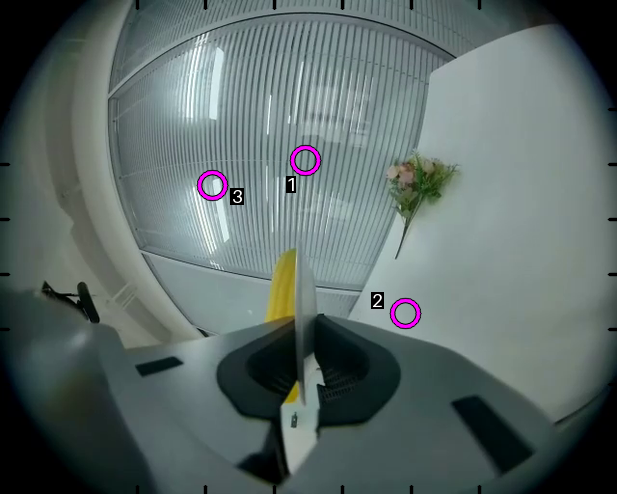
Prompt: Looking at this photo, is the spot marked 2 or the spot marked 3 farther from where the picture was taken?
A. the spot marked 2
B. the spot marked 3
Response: B

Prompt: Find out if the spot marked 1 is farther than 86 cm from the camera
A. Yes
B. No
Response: B

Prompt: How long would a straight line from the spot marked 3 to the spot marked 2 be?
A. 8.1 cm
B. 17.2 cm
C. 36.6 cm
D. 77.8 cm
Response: D

